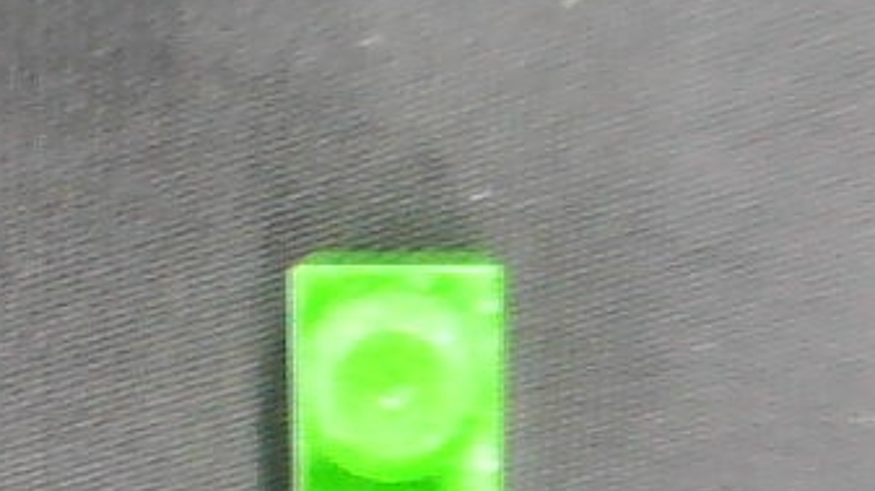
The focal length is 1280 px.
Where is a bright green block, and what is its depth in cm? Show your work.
Pixel: (395, 336)
Edge pixels: (294, 471), (502, 471)
Span in pixels = 502 - 294 = 208 px
Actual span ~ 3.0 cm
Distance from the camera = focal length * actual span / span in pixels = 1280 * 3.0 / 208 = 18.5 cm
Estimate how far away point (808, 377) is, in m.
0.21
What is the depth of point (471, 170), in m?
0.21
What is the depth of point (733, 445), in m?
0.21
